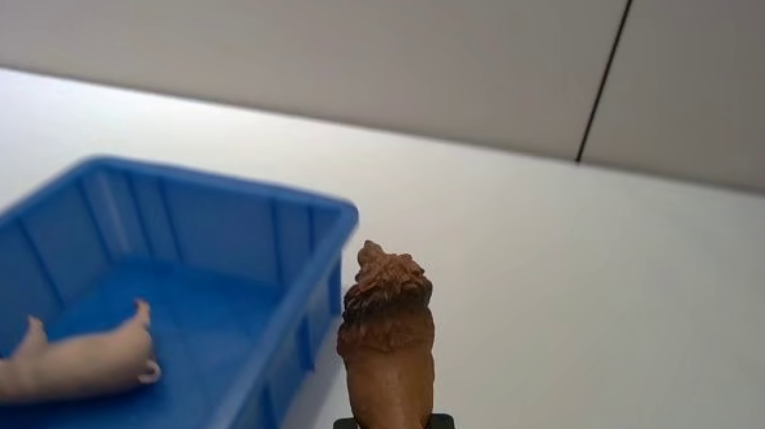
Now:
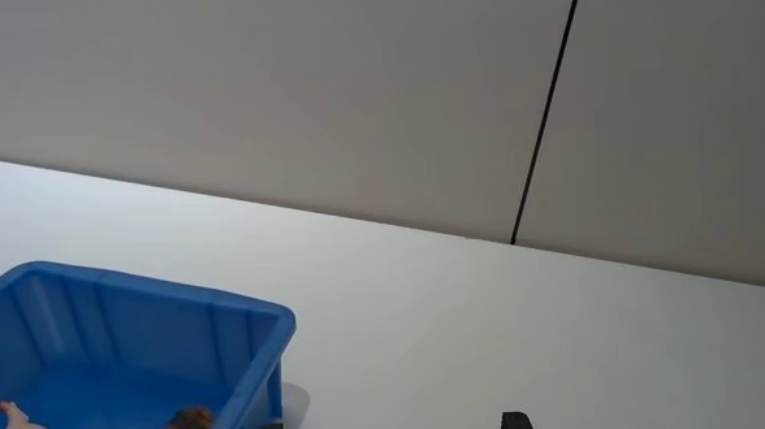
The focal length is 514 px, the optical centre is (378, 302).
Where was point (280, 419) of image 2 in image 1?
[339, 317]
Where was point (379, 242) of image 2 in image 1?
[437, 157]
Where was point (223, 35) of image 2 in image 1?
out of view
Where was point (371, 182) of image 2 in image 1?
[429, 95]
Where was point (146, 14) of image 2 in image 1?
out of view
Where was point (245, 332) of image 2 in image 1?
[306, 226]
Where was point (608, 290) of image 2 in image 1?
[682, 207]
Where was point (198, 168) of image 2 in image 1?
[251, 83]
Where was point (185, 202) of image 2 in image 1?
[239, 118]
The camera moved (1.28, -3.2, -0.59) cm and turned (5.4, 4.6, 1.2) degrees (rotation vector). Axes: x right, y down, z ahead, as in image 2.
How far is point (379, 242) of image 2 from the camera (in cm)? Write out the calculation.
In image 1: (437, 157)
Lens distortion: small
With the camera's turn undone = (437, 157) rotated by (-5.4, -4.6, -1.2) degrees = (392, 208)
Disparity in y = 208 − 242 = -34 px
Pixels from centre = 208 − 302 = -94 px
Depth = (focal length × move down − pixels from centre × move ahead) ÷ disparity = (514 × (-3.2) − (-94) × (-0.59)) ÷ (-34) = (-1644.8 − 55.46) ÷ (-34) = -1700.26 ÷ (-34) = 50.0 cm
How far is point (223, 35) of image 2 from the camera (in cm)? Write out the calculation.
In image 1: out of view, so can't triangulate
Depth ≈ 46.2 cm
